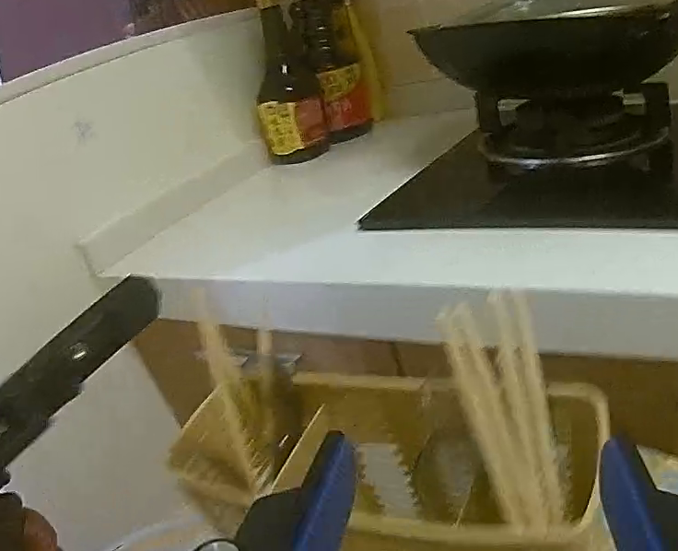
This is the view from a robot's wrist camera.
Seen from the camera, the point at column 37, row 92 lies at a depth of 582 mm.
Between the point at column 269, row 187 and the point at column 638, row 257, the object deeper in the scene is the point at column 269, row 187.
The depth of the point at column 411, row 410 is 246 mm.
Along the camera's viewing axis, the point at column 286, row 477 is 248 mm out.
